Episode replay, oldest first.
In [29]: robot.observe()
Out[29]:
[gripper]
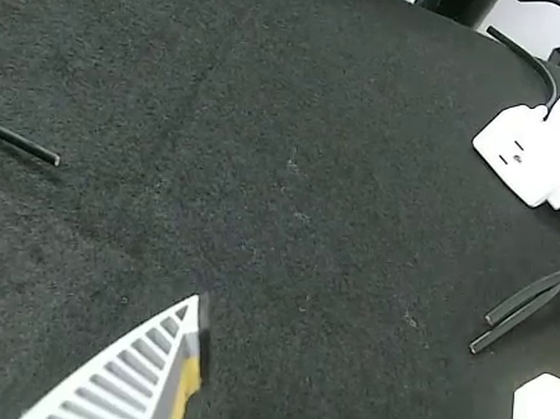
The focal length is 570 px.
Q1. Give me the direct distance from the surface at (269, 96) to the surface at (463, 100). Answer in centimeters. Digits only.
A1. 12.6

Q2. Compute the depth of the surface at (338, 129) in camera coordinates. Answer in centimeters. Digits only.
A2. 29.8

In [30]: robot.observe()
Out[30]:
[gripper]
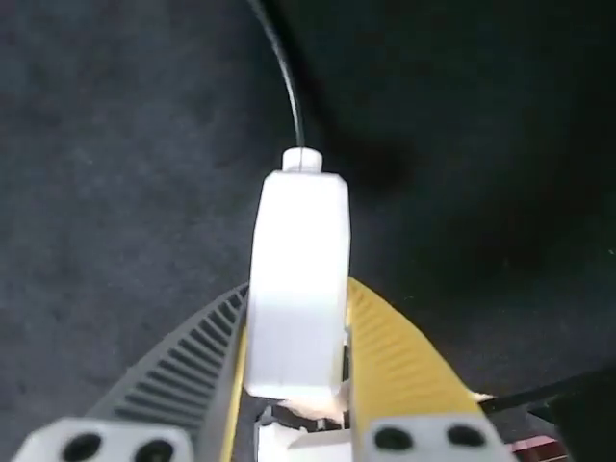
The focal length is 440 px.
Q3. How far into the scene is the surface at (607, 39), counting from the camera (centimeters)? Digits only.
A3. 11.1

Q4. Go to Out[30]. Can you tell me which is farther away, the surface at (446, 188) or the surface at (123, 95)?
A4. surface at (446, 188)

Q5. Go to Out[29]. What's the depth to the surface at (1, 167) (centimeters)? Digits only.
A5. 21.8

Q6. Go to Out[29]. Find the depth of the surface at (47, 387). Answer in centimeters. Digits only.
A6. 17.6

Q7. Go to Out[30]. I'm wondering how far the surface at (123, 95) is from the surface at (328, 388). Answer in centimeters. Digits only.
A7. 9.3

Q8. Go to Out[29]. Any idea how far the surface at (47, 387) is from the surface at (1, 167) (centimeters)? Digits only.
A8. 9.1

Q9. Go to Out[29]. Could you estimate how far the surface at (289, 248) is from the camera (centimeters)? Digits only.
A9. 24.2

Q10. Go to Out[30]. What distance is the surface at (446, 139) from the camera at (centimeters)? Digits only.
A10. 12.7

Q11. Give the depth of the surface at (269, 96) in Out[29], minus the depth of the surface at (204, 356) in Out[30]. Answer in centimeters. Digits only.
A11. 20.0

